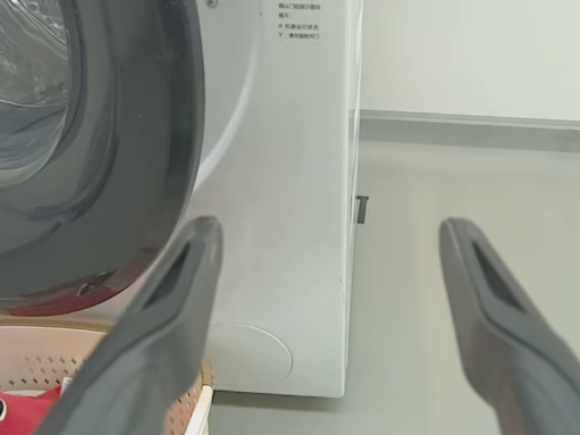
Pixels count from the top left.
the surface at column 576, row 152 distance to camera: 101.3 cm.
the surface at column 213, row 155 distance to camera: 41.4 cm.
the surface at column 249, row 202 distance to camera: 43.0 cm.
